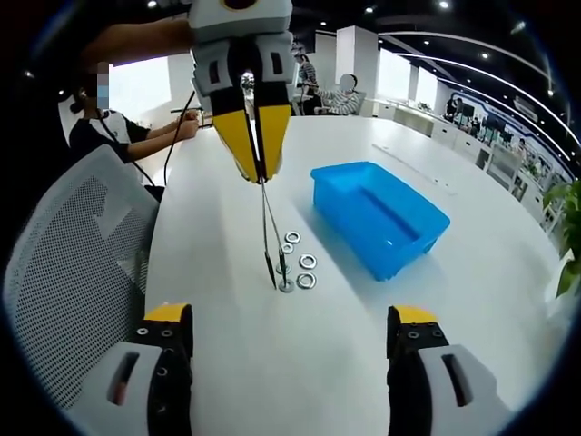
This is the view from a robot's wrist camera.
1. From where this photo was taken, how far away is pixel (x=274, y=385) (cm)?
10.8
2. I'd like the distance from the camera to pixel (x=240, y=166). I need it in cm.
11.0
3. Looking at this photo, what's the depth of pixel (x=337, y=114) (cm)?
202.2
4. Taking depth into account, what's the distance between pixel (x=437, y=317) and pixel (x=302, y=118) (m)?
0.858
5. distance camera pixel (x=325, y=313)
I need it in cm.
15.8
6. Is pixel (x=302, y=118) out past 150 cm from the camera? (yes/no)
no
